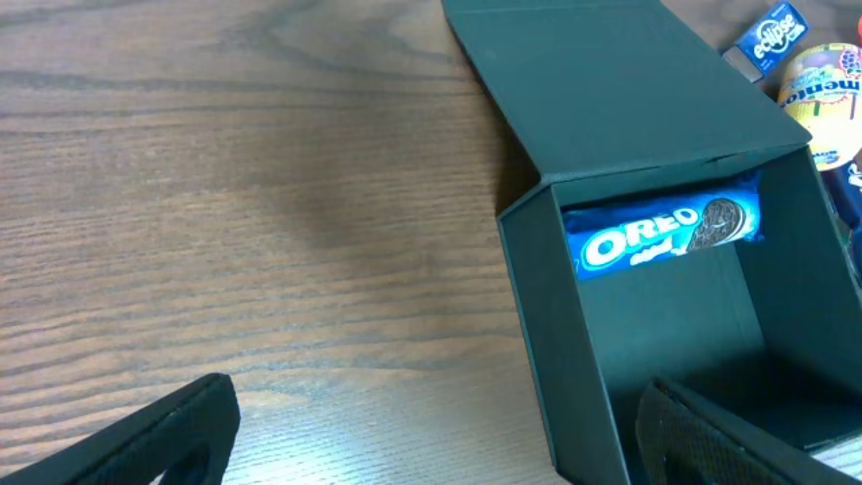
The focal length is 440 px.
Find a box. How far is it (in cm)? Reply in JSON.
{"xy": [633, 112], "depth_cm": 29.2}
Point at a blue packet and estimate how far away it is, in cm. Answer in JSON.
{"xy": [626, 235], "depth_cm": 28.8}
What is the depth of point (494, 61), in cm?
32.0
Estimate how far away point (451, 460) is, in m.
0.285
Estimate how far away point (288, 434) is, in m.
0.270
